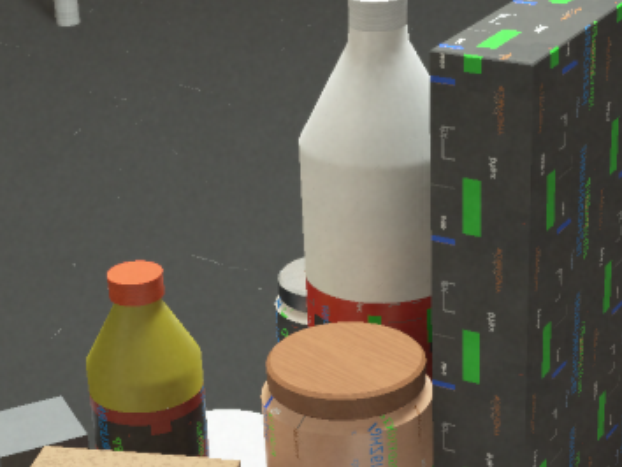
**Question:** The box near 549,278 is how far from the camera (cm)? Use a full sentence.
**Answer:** Relative to the camera, the box near 549,278 sits at a depth of 74.6 cm.

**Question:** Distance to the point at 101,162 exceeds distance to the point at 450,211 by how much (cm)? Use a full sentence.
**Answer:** From the camera, the point at 101,162 is more distant than the point at 450,211 by 75.3 cm.

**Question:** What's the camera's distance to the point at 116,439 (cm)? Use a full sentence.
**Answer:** The camera is separated from the point at 116,439 by 85.8 cm.

